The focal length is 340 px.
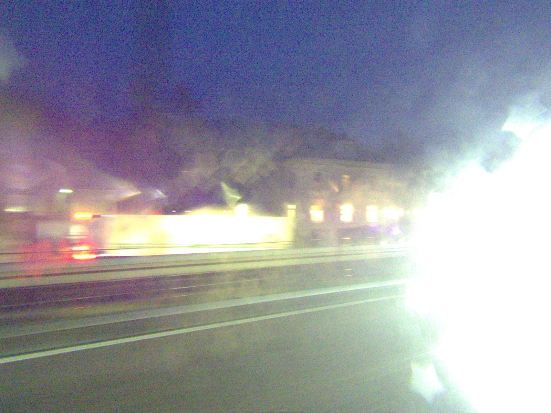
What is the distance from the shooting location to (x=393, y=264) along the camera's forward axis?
829 centimetres

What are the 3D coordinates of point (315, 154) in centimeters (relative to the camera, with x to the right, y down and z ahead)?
(501, -611, 4157)

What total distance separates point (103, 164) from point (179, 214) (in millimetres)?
6196

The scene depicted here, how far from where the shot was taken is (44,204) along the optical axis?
111ft

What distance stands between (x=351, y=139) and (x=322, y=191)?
8.94 m

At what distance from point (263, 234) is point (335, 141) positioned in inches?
861

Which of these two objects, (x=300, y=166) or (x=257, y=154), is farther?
(x=300, y=166)

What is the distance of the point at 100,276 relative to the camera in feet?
79.5

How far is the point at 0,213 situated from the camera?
23.3 m

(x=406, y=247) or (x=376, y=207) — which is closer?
(x=406, y=247)

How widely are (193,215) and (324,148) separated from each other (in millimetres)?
23052

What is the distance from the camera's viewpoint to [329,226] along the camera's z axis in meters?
37.9

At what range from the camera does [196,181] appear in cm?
2581

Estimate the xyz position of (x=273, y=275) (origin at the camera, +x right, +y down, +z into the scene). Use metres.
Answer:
(-0.09, 5.18, 26.44)

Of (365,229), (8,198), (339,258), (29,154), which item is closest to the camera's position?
(339,258)

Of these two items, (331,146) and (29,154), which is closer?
(331,146)

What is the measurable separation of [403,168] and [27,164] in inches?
1810

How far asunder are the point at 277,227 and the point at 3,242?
1886 centimetres

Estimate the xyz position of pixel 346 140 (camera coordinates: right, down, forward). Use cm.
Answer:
(929, -816, 4376)

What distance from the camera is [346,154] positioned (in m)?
43.6

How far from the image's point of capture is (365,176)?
148 feet

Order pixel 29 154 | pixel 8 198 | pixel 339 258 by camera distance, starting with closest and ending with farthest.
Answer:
pixel 339 258, pixel 8 198, pixel 29 154

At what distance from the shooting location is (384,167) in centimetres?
4650
